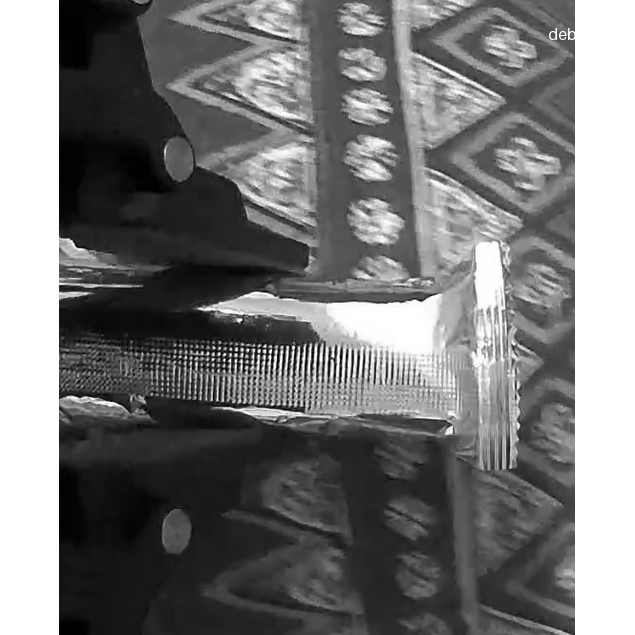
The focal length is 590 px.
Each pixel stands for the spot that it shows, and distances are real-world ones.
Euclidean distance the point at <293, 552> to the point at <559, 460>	6.8 centimeters
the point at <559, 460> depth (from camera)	13.2 centimeters
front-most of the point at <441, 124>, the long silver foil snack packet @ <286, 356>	the long silver foil snack packet @ <286, 356>
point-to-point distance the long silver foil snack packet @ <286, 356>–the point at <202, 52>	9.1 centimeters
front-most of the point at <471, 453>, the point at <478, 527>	the point at <471, 453>
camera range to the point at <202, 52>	14.3 centimeters
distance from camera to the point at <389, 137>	14.3 centimeters
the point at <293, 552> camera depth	12.6 centimeters
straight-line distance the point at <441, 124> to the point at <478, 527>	10.1 centimeters
